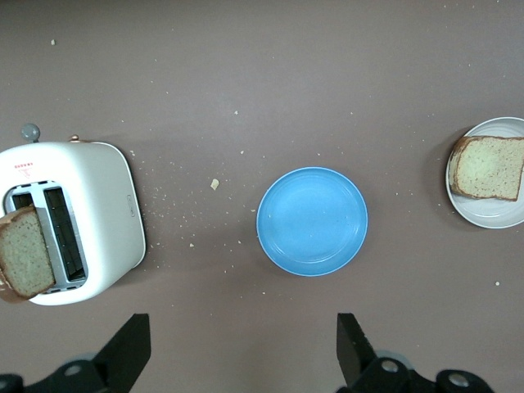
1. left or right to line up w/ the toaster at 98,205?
left
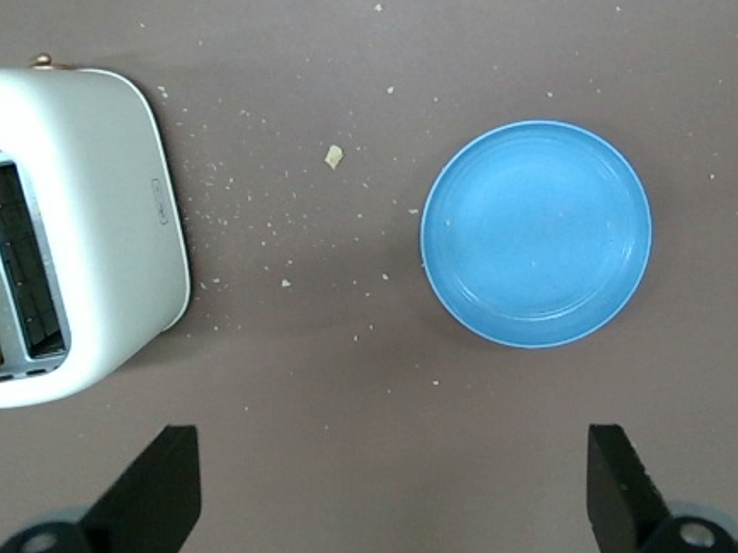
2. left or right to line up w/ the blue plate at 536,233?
right
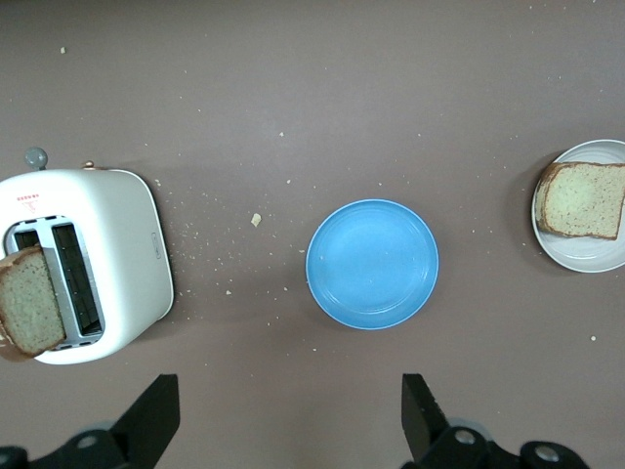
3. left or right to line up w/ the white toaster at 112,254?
left
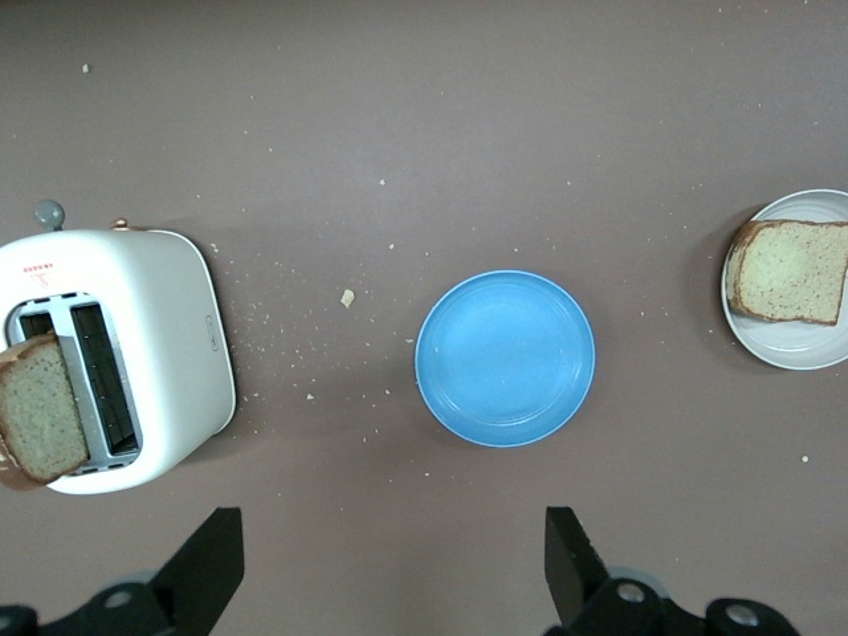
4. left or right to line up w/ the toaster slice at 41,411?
left
